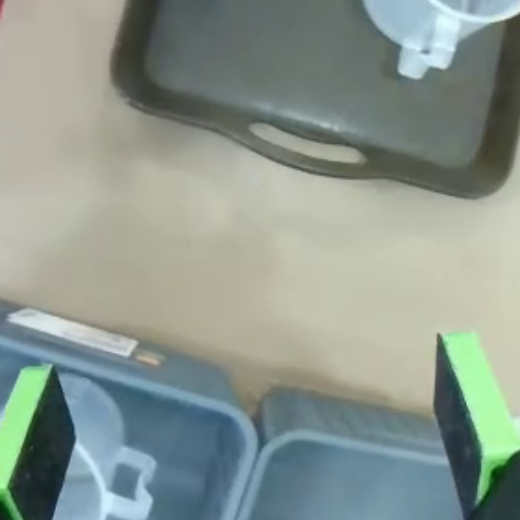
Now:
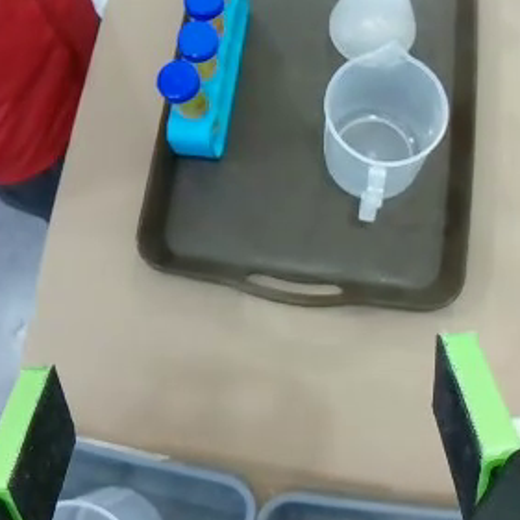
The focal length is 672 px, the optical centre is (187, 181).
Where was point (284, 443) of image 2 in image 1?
[273, 335]
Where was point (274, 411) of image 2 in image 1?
[265, 296]
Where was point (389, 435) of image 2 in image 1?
[396, 337]
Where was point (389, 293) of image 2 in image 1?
[420, 167]
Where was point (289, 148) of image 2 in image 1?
out of view
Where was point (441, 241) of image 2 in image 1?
[486, 113]
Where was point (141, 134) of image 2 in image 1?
out of view
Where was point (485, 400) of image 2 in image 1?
on the gripper
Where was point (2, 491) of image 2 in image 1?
on the gripper
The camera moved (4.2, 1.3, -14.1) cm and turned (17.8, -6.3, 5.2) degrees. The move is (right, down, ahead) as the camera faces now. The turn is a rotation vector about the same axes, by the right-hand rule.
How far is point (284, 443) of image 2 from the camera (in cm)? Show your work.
In image 1: (273, 335)
Lens distortion: too large to triangulate
Estimated depth ≈ 54.6 cm
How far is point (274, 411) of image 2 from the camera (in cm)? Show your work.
In image 1: (265, 296)
Lens distortion: too large to triangulate
Estimated depth ≈ 55.6 cm
